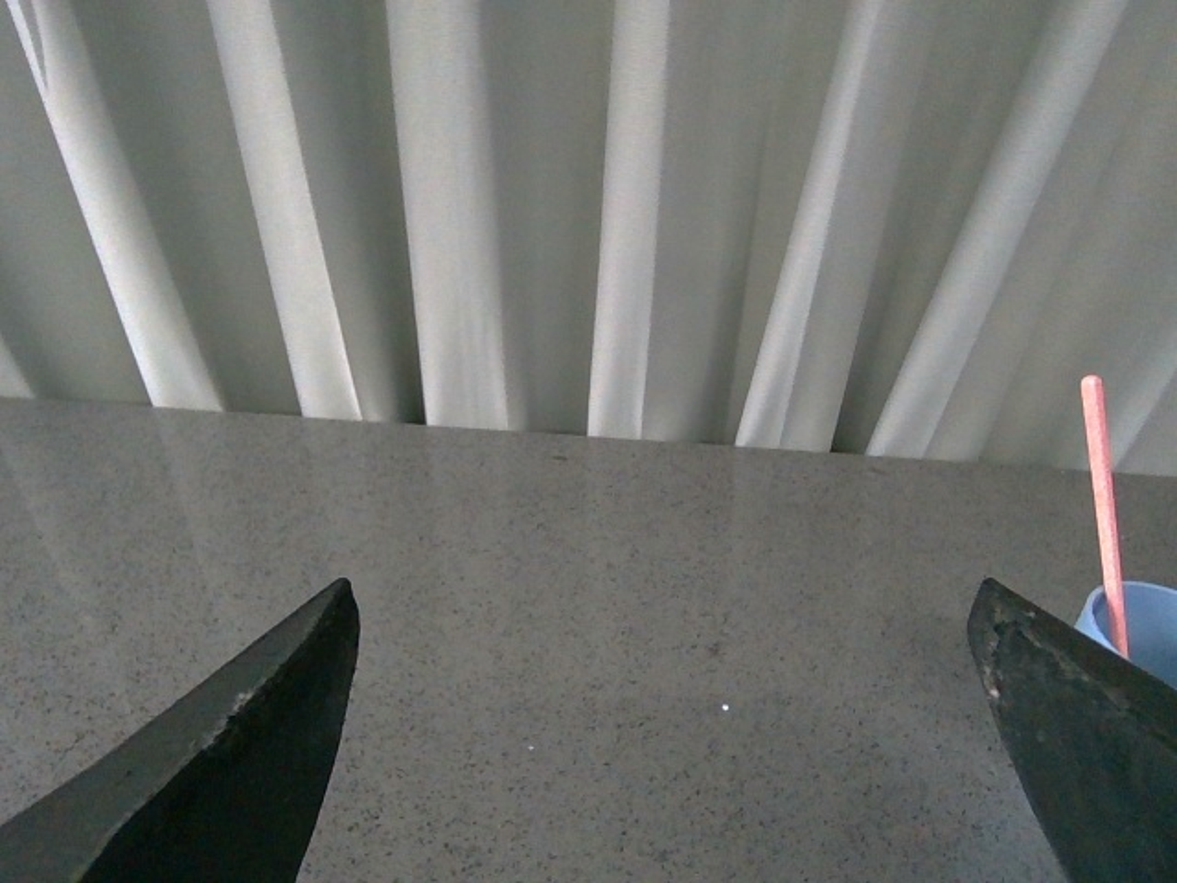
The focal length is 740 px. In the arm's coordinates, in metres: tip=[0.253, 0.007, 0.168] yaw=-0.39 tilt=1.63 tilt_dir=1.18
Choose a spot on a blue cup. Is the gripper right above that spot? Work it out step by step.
Blue cup: pixel (1150, 602)
Going straight down, the gripper lands: below the image
Gap right in the image ≈ 0.284 m
Gap up in the image ≈ 0.216 m
Image right, in the arm's axes = (cos(yaw), sin(yaw)) = (cos(-0.39), sin(-0.39)) = (0.925, -0.380)
Image up, in the arm's axes = (-sin(yaw), cos(yaw)) = (0.380, 0.925)
Move = gap right · image right + gap up · image up = 0.284 · (0.925, -0.380) + 0.216 · (0.380, 0.925) = (0.345, 0.092) m
Goal = tip + move = (0.253, 0.007) + (0.345, 0.092) = (0.598, 0.099) m
Distance to move = √(0.345² + 0.092²) = 0.357 m
Lined up (within 0.02 m)? 0.357 ≥ 0.02, so no
